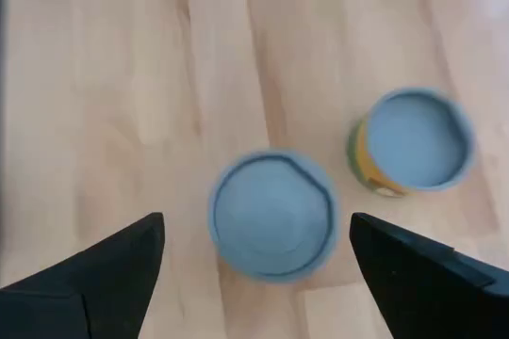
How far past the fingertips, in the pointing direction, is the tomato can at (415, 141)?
about 3.2 inches
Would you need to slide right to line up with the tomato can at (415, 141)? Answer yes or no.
yes
